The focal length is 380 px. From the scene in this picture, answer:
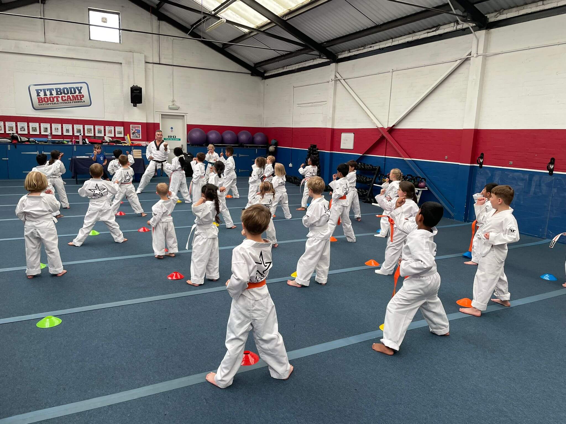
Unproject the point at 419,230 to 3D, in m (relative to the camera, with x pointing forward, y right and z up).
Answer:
(3.83, 1.37, -0.19)

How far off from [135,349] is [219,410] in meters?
1.26

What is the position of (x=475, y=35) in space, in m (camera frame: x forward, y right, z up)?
(9.72, 4.92, 4.51)

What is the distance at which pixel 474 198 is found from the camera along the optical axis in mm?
6285

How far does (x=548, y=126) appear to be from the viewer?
8656 mm

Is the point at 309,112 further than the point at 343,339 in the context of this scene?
Yes

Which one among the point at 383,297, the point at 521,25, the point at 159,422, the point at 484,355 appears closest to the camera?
the point at 159,422

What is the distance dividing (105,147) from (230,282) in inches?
564

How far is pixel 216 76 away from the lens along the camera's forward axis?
18.4 metres

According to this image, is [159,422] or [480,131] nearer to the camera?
[159,422]

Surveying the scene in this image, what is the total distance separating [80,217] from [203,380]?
7452 millimetres

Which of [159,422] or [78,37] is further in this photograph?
[78,37]

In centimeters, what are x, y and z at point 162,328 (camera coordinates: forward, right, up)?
(422, -134, -130)

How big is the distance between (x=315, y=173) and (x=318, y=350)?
29.1 feet

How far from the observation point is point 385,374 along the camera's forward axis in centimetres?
357

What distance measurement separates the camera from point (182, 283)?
556cm

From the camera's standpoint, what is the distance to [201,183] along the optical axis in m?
10.8

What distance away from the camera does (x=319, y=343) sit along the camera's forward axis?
13.4ft

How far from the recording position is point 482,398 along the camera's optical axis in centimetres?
328

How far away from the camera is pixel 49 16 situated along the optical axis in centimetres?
1493

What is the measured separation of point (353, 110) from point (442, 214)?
1137 cm

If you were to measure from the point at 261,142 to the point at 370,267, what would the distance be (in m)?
13.6

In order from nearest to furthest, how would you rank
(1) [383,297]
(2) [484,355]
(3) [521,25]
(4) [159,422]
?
1. (4) [159,422]
2. (2) [484,355]
3. (1) [383,297]
4. (3) [521,25]
